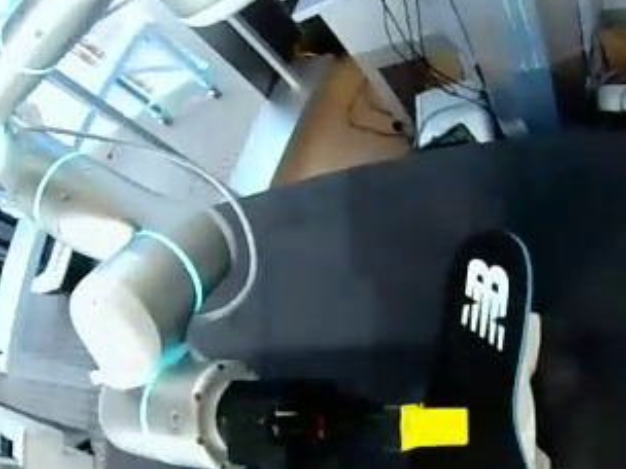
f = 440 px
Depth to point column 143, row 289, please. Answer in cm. 34.9 cm from the camera.
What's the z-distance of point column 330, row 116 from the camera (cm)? Looks like 203.6 cm.
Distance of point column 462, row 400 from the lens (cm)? 23.7 cm or so.
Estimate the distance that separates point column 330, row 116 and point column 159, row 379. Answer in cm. Somewhere around 182.3 cm.
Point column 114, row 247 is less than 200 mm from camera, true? No
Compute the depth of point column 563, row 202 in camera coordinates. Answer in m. It's 0.488 m away.
